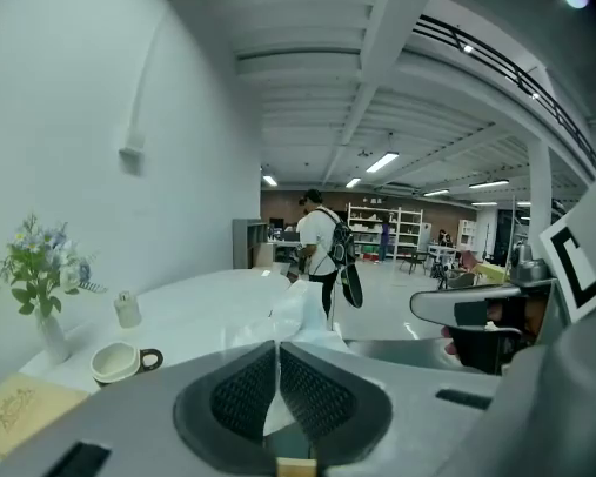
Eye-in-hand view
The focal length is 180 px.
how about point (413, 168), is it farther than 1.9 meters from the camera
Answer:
Yes.
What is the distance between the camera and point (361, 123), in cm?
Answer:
Roughly 258.7 centimeters.
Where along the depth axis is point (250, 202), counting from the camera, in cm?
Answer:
Roughly 201.3 centimeters.
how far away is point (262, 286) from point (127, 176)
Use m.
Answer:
Roughly 0.707 meters.
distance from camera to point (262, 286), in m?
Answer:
Roughly 0.758 meters.
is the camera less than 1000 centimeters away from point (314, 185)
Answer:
Yes.
